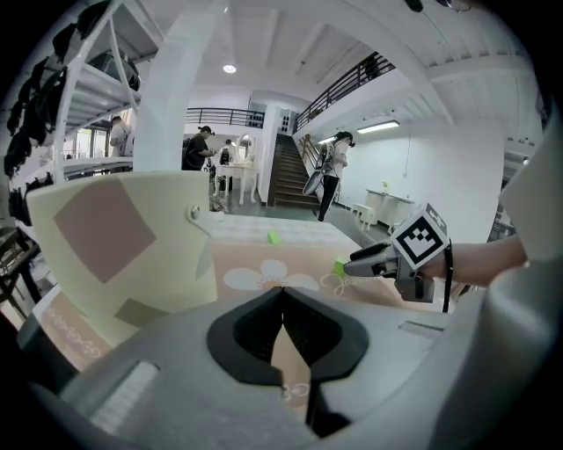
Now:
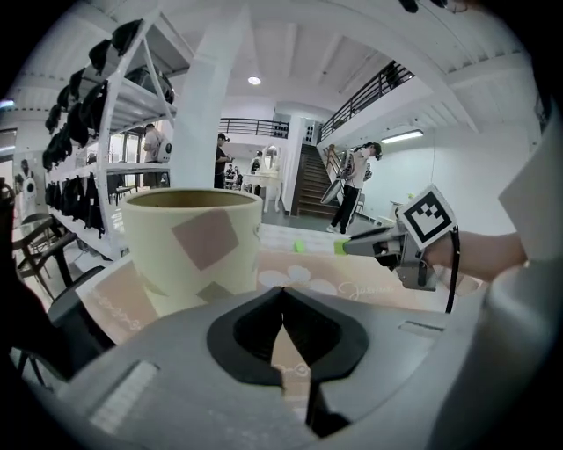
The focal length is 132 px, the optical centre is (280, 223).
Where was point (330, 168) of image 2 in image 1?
[306, 158]
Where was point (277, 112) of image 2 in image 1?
[252, 101]
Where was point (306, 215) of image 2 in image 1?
[283, 206]
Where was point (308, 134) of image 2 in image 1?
[284, 124]
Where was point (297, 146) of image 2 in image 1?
[272, 136]
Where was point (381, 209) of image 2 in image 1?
[356, 197]
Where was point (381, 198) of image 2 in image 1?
[356, 186]
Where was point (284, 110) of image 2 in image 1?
[260, 99]
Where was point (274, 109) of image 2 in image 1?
[250, 98]
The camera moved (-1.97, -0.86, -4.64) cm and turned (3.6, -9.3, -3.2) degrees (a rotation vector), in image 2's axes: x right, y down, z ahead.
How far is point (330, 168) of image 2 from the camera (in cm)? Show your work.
In image 1: (306, 158)
Lens distortion: small
Without the rotation = (306, 158) rotated by (-3.6, 9.3, 3.2) degrees = (332, 167)
Disparity in x = 332 − 330 = 2 px, too small to triangulate
Estimated depth ≈ 422.8 cm
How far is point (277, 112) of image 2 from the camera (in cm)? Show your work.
In image 1: (252, 101)
Lens distortion: too large to triangulate
Estimated depth ≈ 499.5 cm
